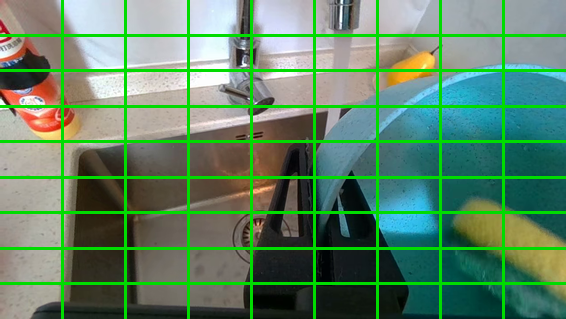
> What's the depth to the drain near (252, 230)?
57.7 centimetres
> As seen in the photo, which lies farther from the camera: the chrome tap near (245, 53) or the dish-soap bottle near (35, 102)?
the chrome tap
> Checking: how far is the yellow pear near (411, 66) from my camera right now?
51.4 centimetres
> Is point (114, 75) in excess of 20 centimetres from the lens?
yes
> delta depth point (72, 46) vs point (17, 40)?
9.9 centimetres
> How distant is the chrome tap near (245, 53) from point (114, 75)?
20.6 centimetres
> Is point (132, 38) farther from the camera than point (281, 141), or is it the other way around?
point (281, 141)
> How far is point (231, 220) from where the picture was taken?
58.2 centimetres
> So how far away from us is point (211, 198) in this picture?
59.5 centimetres
